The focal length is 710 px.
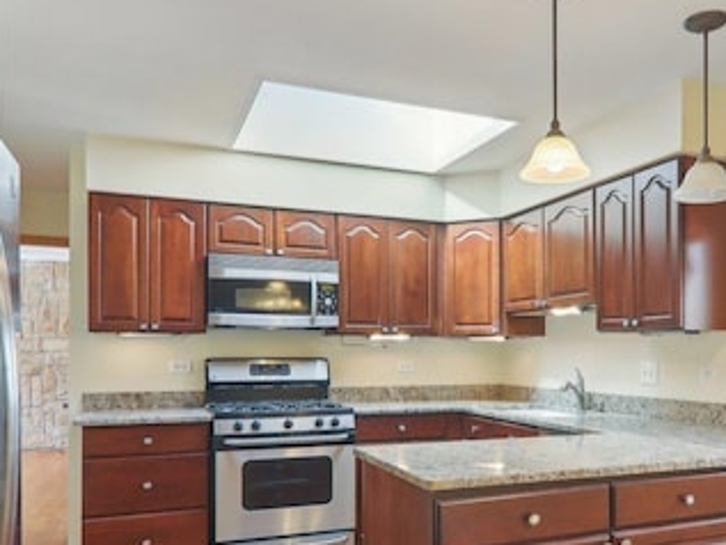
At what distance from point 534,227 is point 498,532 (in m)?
2.61

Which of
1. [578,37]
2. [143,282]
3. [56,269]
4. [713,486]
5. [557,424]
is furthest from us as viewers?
[56,269]

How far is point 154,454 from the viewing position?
3868 millimetres

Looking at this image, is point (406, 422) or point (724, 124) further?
point (406, 422)

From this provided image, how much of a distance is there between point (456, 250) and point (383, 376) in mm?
1004

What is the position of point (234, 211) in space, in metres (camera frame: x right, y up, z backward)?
(-0.74, 0.35, -4.47)

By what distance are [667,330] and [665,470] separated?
4.06 ft

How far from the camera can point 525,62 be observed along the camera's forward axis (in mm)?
3024

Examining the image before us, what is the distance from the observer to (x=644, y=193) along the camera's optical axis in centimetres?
326

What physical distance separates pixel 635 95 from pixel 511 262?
1.43 meters

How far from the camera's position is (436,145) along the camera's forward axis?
15.2ft

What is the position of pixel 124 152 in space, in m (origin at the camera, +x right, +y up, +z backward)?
(-1.32, 0.66, -4.35)

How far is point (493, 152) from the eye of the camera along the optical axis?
14.1 feet

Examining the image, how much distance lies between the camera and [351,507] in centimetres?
404

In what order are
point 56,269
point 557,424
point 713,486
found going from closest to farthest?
point 713,486 < point 557,424 < point 56,269

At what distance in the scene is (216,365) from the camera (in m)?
4.49

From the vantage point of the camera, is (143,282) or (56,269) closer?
(143,282)

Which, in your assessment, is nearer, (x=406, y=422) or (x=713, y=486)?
(x=713, y=486)

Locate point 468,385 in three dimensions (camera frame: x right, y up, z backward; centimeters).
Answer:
(77, -83, -505)

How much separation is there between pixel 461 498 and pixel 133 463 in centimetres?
247

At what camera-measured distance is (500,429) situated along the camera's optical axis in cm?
383

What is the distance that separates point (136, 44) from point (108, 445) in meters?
1.99

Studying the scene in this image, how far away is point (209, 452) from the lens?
12.9ft
